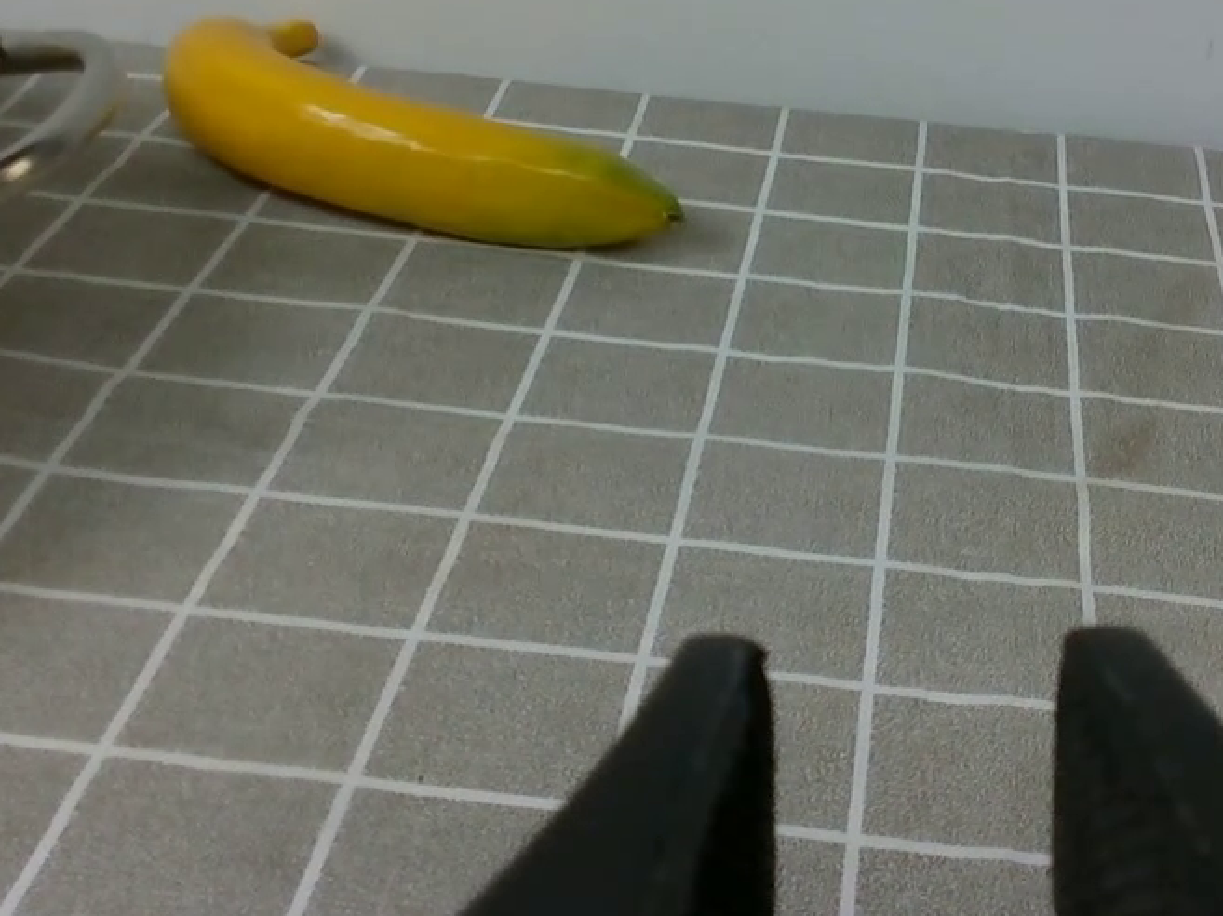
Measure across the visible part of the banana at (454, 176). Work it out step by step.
Real size ≈ 15.5 cm
Opposite edges: (168, 53), (613, 245)
Size in the image = sqrt((613 - 168)^2 + (245 - 53)^2) = 485 px
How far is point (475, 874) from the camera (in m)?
0.308
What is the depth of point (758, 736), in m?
0.102
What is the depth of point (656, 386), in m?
0.446
